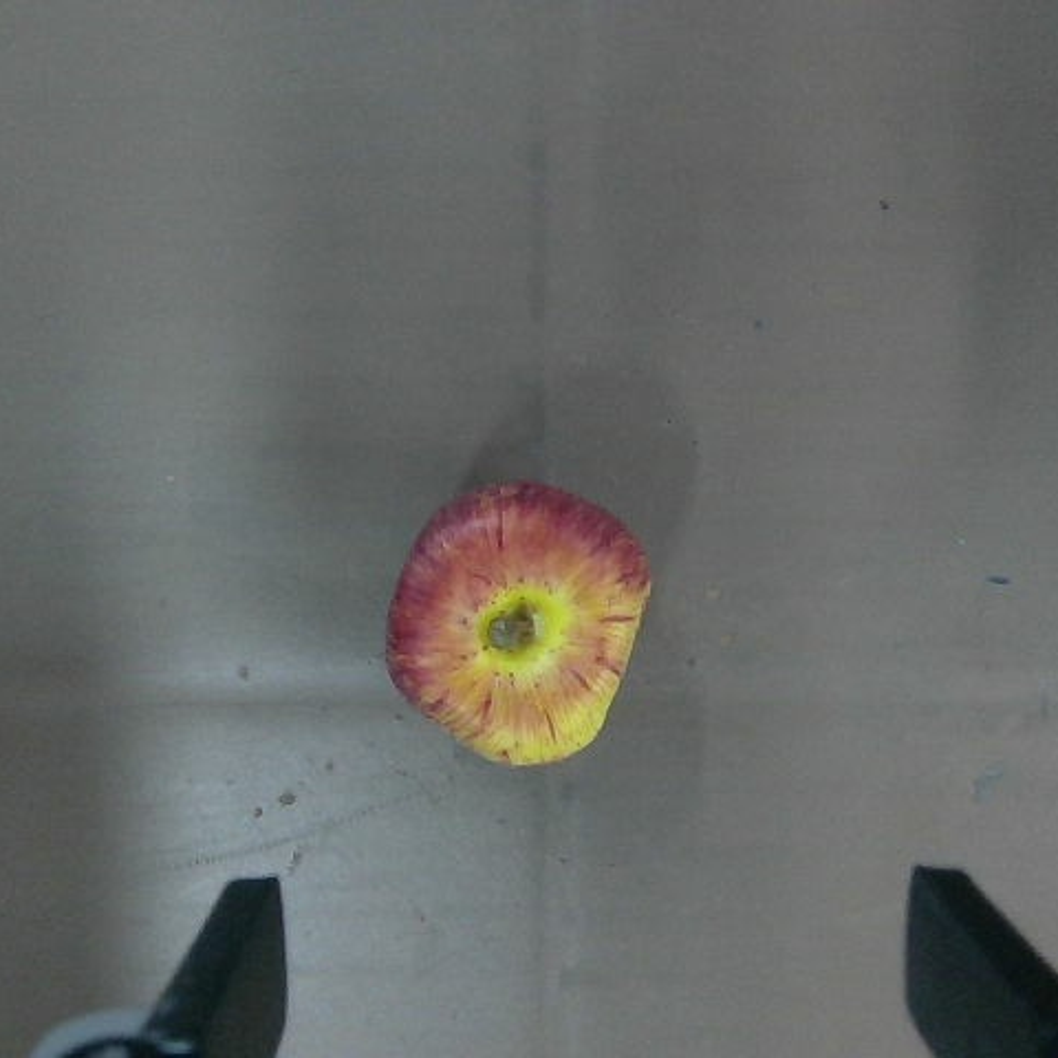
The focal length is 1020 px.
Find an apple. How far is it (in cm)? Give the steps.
Pixel: (525, 585)
Endpoints: (464, 744), (565, 492)
Span in pixels = √((565 − 464)² + (744 − 492)²) = 271 px
Actual span ≈ 6.5 cm
Distance from the camera = focal length × actual span ÷ span in pixels = 1020 × 6.5 ÷ 271 = 24.5 cm
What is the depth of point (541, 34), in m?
0.285
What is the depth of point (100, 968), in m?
0.312
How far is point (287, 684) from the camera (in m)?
0.304
